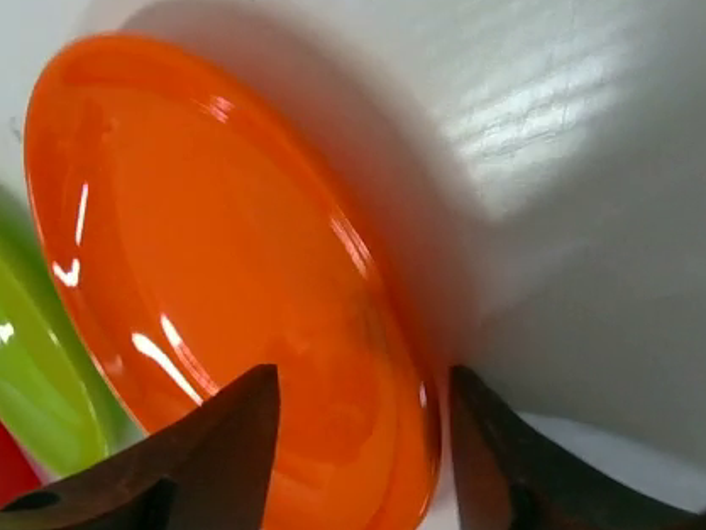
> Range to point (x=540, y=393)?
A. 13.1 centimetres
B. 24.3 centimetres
A.
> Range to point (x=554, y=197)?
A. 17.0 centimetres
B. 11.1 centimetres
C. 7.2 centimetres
B.
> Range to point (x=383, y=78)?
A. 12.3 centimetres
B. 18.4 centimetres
A.
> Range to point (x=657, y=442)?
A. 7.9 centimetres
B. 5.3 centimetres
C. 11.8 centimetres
C.
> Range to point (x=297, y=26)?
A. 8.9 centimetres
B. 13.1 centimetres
B.
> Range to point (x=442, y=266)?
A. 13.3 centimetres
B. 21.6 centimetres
A.
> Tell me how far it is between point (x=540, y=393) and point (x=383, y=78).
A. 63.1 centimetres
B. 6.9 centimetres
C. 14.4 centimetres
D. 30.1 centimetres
B.
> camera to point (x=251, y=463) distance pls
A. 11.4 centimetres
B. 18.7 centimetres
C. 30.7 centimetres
A.
